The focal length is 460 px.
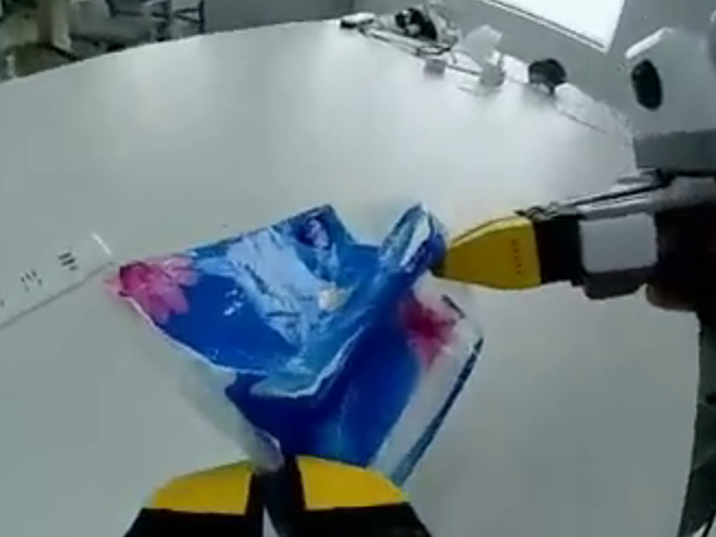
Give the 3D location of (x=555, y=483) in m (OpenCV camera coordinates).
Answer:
(0.164, 0.168, 0.316)

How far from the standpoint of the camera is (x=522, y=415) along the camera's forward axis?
0.360 meters

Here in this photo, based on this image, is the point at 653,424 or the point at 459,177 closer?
the point at 653,424

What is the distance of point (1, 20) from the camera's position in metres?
3.490

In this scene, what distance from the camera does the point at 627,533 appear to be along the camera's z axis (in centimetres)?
28.6

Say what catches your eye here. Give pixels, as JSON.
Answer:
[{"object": "crumpled blue-and-white plastic bag", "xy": [306, 317]}]

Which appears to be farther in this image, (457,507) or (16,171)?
(16,171)

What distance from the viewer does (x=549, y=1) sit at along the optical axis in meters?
1.732

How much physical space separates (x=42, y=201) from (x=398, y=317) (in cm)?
44.9

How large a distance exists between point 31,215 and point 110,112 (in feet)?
0.890

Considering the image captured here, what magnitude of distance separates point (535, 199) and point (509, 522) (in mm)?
495

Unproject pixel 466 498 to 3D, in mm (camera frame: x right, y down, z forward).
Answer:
(83, 163, 295)

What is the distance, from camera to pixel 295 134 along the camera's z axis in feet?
2.103

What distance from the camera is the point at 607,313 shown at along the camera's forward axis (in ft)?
1.616

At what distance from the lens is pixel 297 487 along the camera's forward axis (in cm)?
9.4

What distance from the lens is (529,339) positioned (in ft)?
1.413

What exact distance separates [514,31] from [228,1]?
1329mm

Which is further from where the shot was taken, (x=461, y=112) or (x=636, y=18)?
(x=636, y=18)
